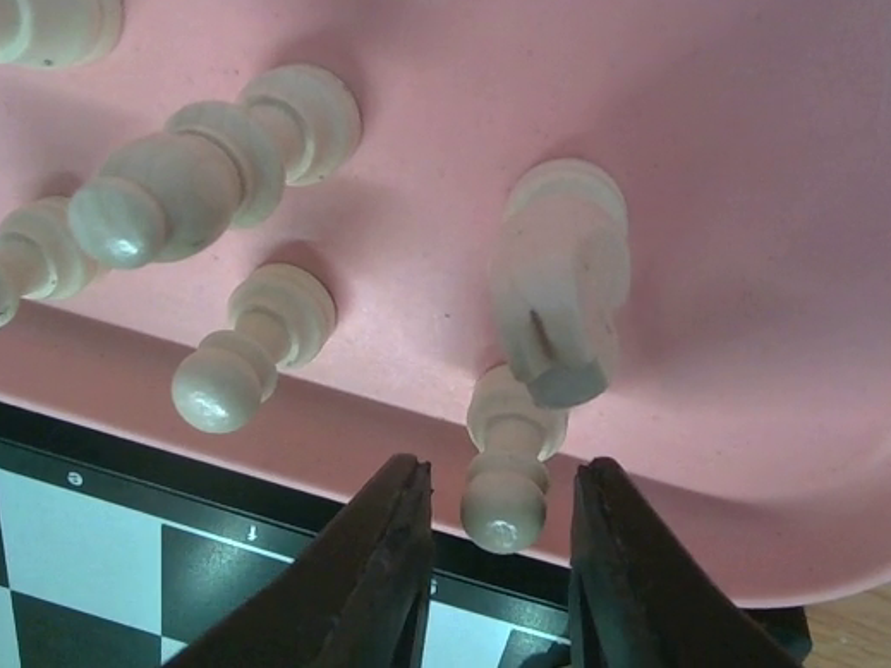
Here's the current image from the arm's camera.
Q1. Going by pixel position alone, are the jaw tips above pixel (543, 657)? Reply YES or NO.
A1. YES.

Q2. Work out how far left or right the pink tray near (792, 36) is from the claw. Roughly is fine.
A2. 0.03 m to the right.

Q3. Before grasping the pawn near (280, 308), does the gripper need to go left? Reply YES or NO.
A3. YES.

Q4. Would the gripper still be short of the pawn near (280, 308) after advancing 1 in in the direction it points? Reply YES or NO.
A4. NO.

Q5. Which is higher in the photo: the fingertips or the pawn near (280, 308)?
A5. The pawn near (280, 308).

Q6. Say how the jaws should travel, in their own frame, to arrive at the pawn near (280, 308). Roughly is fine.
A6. 0.03 m to the left, 0.02 m up and 0.01 m forward.

